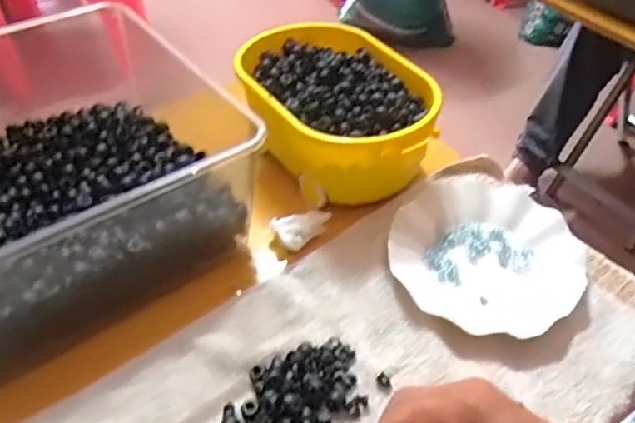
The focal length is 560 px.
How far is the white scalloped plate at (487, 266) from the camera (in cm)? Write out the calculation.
Edges: (387, 256), (586, 256)
Actual size ≈ 19.3 cm
Size in the image = 586 − 387 = 199 px
Depth = focal length × actual size ÷ size in the image = 560 × 19.3 ÷ 199 = 54.3 cm
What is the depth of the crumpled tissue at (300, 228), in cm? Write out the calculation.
Edges: (270, 227), (331, 214)
Actual size ≈ 6.2 cm
Size in the image = √((331 − 270)² + (227 − 214)²) = 62 px
Depth = focal length × actual size ÷ size in the image = 560 × 6.2 ÷ 62 = 56.0 cm
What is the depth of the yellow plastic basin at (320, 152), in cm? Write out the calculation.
Edges: (243, 90), (442, 91)
Actual size ≈ 21.7 cm
Size in the image = √((442 − 243)² + (91 − 90)²) = 199 px
Depth = focal length × actual size ÷ size in the image = 560 × 21.7 ÷ 199 = 61.1 cm
